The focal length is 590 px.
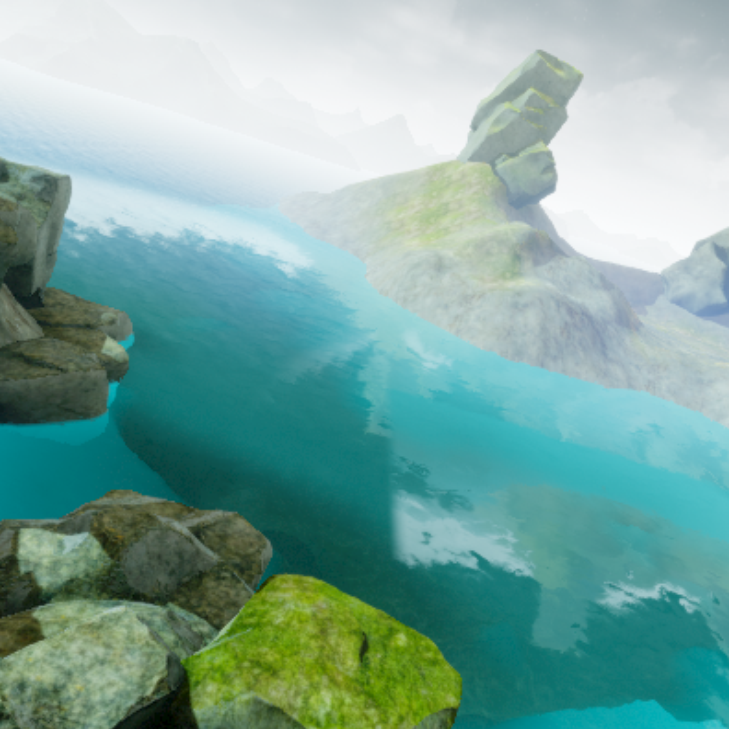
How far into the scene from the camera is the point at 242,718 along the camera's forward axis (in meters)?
7.59

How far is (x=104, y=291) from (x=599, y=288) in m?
41.6

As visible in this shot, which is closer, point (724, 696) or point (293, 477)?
point (724, 696)

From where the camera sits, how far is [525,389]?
39.1 m

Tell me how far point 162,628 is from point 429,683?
14.0ft

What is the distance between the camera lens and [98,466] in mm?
19377

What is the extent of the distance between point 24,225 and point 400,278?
102 feet

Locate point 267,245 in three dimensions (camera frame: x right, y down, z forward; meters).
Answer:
(-10.02, -12.36, 60.61)

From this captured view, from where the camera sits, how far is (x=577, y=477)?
34416mm

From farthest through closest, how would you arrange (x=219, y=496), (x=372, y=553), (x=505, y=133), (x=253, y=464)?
1. (x=505, y=133)
2. (x=253, y=464)
3. (x=219, y=496)
4. (x=372, y=553)

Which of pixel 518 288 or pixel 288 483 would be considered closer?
pixel 288 483

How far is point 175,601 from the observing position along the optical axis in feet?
34.8

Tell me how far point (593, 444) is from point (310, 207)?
47.5m

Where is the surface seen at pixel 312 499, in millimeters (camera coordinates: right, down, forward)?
(-2866, 7311, 32159)

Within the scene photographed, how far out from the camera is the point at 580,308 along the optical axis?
4505 centimetres

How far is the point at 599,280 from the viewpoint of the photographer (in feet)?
165

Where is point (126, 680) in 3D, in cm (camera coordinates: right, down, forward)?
(-297, 392, 738)

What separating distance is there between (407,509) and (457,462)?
440 cm

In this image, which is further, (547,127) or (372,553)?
(547,127)

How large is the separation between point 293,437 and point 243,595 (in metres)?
23.8

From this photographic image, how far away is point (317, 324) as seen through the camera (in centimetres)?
4626

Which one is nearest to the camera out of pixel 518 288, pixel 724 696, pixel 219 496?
pixel 724 696

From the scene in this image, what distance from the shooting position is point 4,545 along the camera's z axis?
33.9 ft
